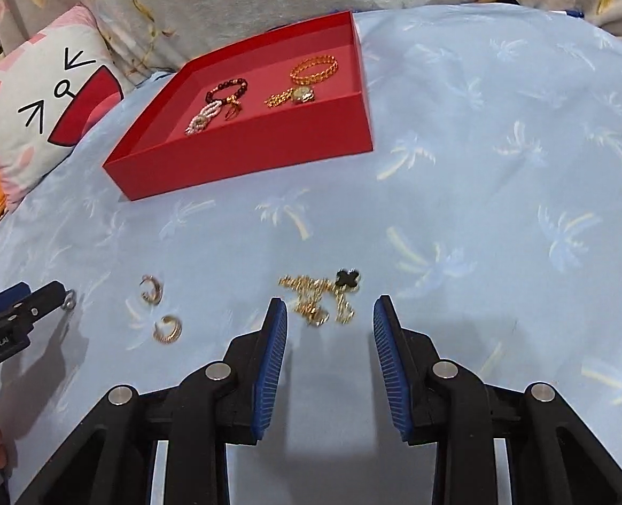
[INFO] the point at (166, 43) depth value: 20.6 inches
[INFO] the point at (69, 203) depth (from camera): 13.9 inches
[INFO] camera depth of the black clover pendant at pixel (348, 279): 6.6 inches
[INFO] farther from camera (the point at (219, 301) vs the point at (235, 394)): the point at (219, 301)
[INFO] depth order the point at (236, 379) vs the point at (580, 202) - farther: the point at (580, 202)
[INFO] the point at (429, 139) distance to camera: 8.7 inches
